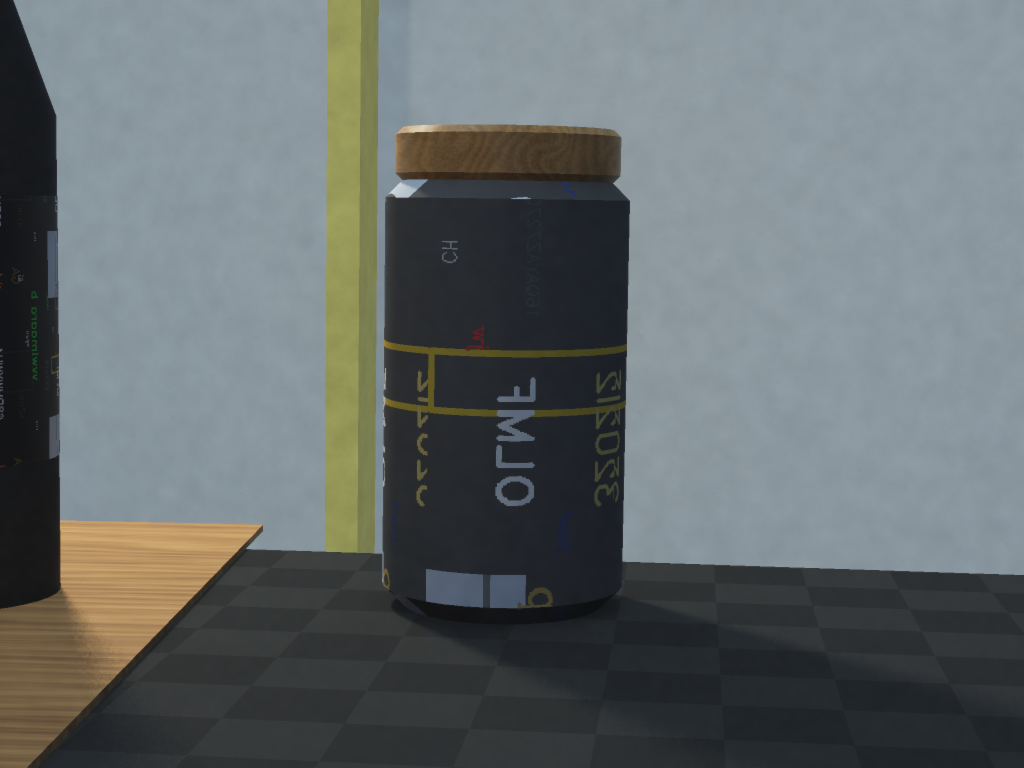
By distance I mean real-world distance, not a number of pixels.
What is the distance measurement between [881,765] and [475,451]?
0.516 ft

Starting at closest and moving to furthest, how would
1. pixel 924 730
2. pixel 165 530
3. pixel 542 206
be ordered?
pixel 924 730
pixel 542 206
pixel 165 530

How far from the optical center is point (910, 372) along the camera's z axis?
138.82 inches

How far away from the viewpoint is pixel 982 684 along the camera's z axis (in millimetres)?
454

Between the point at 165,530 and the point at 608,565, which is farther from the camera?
the point at 165,530

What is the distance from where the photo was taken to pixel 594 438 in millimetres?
511

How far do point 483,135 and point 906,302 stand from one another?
3.118 meters

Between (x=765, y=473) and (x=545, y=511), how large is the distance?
10.427ft

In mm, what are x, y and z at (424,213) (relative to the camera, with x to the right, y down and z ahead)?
(-24, -47, 502)

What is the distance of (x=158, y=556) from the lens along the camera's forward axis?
0.589 m

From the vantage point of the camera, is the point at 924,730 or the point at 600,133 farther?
the point at 600,133

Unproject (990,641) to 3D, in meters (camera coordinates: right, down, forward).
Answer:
(0.131, 0.070, 0.499)

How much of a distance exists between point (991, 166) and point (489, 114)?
1014 mm

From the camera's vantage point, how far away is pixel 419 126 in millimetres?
508

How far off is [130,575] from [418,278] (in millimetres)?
137

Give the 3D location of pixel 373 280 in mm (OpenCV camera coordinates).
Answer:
(-242, -181, 3201)

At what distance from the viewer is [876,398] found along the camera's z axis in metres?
3.552

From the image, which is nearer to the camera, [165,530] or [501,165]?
[501,165]

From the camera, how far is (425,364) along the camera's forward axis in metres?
0.506

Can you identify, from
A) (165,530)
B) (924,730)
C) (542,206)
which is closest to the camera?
(924,730)

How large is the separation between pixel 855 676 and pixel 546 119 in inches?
130.99

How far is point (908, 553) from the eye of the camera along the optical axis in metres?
3.557

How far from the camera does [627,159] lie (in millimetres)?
3680
